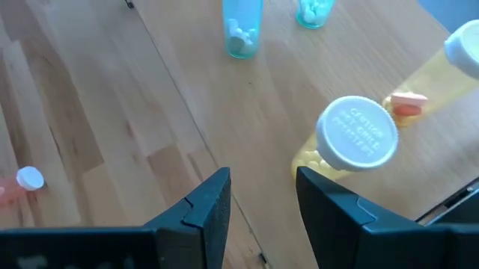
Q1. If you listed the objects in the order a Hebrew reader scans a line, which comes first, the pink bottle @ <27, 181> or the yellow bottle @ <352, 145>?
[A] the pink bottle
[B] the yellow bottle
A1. B

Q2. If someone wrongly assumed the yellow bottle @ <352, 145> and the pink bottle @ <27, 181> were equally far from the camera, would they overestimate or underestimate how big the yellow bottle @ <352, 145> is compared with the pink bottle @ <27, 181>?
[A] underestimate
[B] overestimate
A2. B

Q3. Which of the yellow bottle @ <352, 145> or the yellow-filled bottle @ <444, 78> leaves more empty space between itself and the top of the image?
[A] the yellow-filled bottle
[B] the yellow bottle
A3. B

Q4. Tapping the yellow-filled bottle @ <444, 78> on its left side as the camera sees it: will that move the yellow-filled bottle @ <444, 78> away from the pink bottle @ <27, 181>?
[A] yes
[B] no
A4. A

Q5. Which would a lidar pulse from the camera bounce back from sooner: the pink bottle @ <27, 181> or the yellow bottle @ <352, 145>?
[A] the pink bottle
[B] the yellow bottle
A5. B

